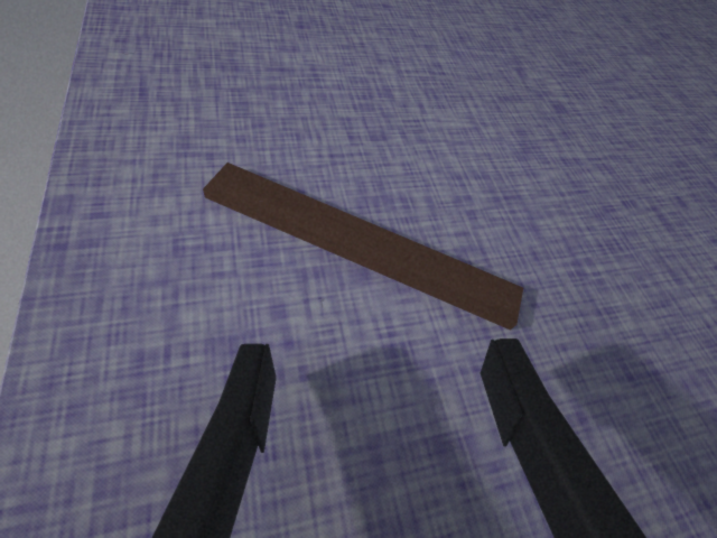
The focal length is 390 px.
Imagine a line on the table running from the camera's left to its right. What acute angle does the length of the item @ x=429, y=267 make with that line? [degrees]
about 22 deg
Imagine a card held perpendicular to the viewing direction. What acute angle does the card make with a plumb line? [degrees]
about 57 deg
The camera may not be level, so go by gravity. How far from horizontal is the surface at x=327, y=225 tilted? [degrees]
about 0 deg
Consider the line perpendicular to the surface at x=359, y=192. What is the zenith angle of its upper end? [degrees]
about 0 deg
